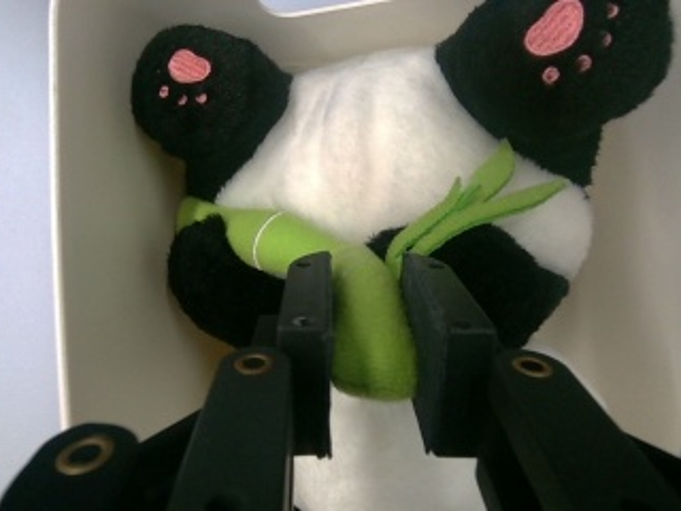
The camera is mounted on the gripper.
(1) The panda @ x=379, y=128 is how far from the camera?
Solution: From the lens, the panda @ x=379, y=128 is about 16 centimetres away.
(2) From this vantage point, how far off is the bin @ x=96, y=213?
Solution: The estimated depth of the bin @ x=96, y=213 from the camera is 12 centimetres.
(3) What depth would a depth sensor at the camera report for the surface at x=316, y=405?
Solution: From the viewpoint of this photo, the surface at x=316, y=405 is 8 centimetres away.
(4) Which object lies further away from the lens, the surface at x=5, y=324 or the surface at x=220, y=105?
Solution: Between the surface at x=5, y=324 and the surface at x=220, y=105, the more distant from the lens is the surface at x=5, y=324.
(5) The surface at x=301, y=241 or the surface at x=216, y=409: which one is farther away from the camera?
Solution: Between the surface at x=301, y=241 and the surface at x=216, y=409, the more distant from the lens is the surface at x=301, y=241.
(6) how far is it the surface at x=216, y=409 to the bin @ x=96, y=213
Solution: The 3D distance between the surface at x=216, y=409 and the bin @ x=96, y=213 comes to 9 centimetres.
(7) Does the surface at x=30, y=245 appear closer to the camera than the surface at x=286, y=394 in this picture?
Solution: No.
